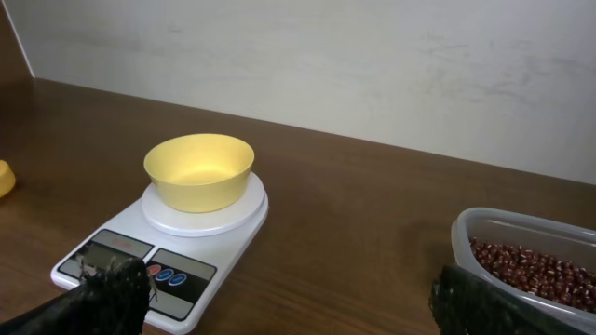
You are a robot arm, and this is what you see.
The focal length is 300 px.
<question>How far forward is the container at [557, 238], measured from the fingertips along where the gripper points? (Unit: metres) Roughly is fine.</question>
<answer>Looks like 0.16 m.</answer>
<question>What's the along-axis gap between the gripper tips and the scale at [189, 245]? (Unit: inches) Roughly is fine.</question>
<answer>7 in from the fingertips.</answer>
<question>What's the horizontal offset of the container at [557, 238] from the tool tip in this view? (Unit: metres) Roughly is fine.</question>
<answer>Just about 0.25 m right.</answer>
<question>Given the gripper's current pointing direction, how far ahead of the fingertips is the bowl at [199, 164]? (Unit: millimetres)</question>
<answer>About 287 mm along the axis.</answer>
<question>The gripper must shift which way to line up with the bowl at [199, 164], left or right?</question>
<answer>Left, I think.</answer>
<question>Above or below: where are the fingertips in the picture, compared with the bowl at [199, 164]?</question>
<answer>The fingertips appear below the bowl at [199, 164] in the picture.</answer>
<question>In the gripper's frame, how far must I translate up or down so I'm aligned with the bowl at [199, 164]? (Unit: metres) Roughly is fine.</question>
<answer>For the arm to point straight at the bowl at [199, 164], its up/down shift in gripper coordinates is 0.09 m down.</answer>
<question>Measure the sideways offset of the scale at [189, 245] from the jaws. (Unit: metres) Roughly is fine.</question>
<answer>0.11 m left to line up with the scale at [189, 245].</answer>
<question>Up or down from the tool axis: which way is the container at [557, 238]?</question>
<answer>For pointing at the container at [557, 238], the required vertical shift in the tool frame is down.</answer>
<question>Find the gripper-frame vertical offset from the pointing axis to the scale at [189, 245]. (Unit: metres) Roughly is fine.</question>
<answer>The up/down move of the end effector in its own frame that lines it up with the scale at [189, 245] is 0.13 m down.</answer>
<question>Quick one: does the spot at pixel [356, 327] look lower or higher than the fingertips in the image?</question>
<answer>In the image, the spot at pixel [356, 327] appears lower than the fingertips.</answer>
